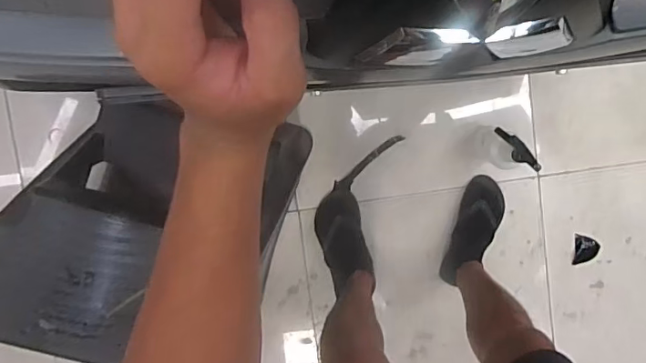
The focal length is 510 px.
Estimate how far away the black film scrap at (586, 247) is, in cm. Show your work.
Edge pixels: (576, 233), (575, 265)
Actual size ≈ 8.3 cm
Size in the image = sqrt((576 - 575)^2 + (265 - 233)^2) = 32 px
Depth = focal length * actual size / size in the image = 510 * 8.3 / 32 = 132.3 cm
